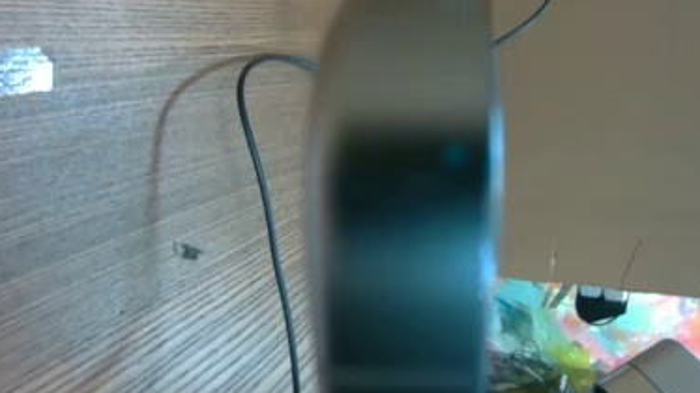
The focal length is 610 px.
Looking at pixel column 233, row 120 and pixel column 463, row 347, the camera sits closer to pixel column 463, row 347.
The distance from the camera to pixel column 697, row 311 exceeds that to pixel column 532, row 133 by one thousand two hundred sixty-three millimetres.
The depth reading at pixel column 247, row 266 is four hundred four millimetres.
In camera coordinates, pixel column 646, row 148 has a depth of eight hundred thirty-six millimetres.
